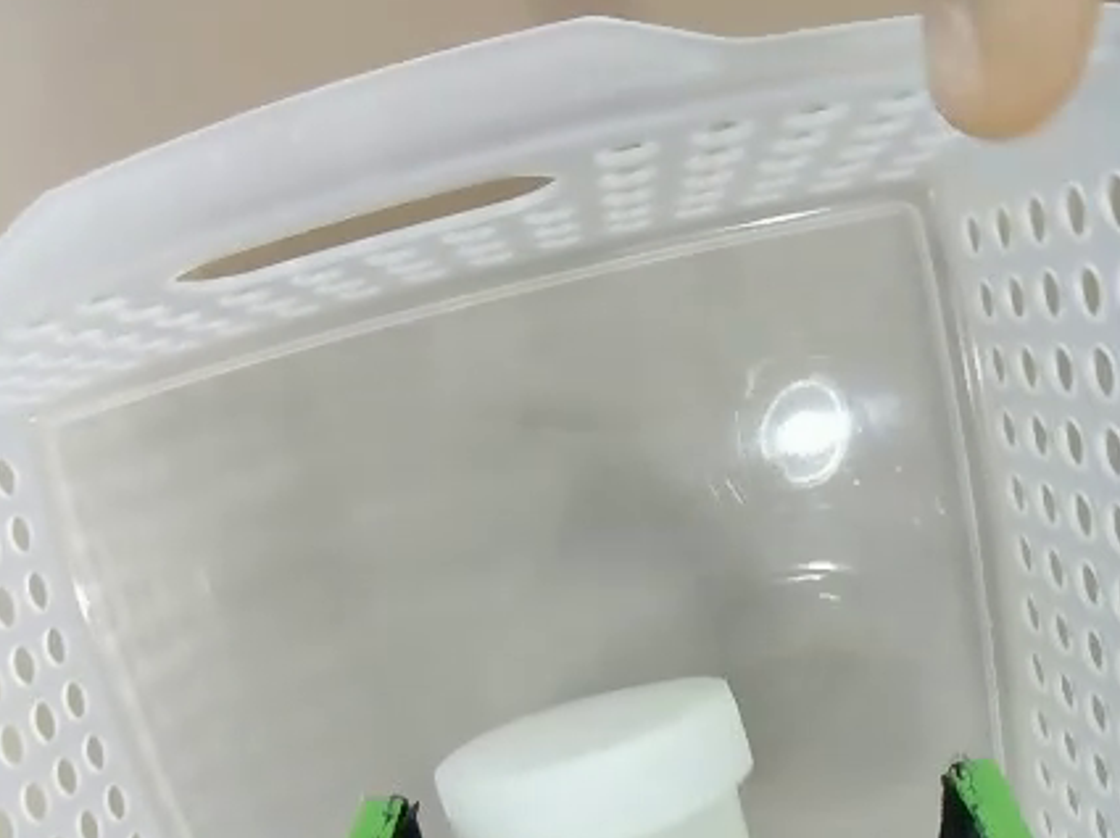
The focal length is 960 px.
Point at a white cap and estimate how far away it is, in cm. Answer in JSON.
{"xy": [591, 776], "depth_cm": 13.3}
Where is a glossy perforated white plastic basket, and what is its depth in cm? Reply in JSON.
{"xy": [826, 401], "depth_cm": 17.6}
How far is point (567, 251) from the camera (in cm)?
16.4
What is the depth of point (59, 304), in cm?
10.2
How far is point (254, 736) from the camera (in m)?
0.19
